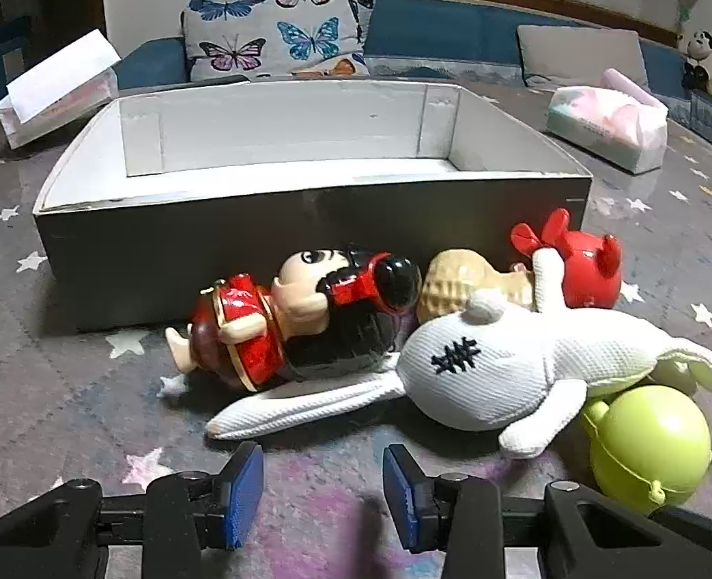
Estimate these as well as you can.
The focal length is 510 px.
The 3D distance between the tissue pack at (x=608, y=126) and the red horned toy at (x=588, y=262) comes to 317 millimeters.
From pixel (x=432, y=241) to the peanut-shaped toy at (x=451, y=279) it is 30 millimeters.
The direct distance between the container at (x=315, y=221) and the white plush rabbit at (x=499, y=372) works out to 105 millimeters.
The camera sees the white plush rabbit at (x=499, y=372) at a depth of 178 millimeters.
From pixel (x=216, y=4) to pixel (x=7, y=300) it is 1690 millimeters.
